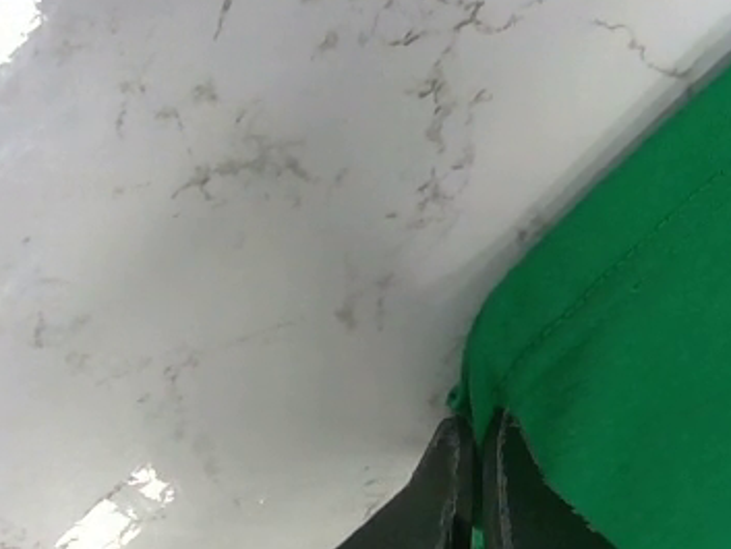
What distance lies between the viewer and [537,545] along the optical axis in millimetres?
84

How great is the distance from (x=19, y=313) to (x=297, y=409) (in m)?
0.04

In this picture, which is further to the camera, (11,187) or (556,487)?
(556,487)

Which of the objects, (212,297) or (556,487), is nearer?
(212,297)

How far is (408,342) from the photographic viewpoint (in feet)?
0.47

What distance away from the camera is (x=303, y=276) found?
135 mm

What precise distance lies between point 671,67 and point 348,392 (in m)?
0.08

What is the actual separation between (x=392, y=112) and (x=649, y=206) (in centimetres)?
5.0

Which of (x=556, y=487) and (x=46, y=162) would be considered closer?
(x=46, y=162)

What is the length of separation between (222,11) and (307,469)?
76 mm

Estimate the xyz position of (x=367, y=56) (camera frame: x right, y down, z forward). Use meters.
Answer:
(0.001, -0.033, 0.126)

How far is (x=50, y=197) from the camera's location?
123 mm

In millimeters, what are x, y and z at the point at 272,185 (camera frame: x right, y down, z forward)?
(-14, -13, 129)

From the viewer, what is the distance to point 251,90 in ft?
0.41

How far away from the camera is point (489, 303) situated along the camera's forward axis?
14.2 centimetres

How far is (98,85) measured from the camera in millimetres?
120

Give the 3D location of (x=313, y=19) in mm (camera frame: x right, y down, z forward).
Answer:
(-7, -37, 123)

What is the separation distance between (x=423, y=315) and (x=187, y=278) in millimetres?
39

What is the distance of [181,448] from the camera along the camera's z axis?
0.14 meters

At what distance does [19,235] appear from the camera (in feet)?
0.41

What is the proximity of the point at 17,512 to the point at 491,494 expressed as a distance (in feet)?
0.26
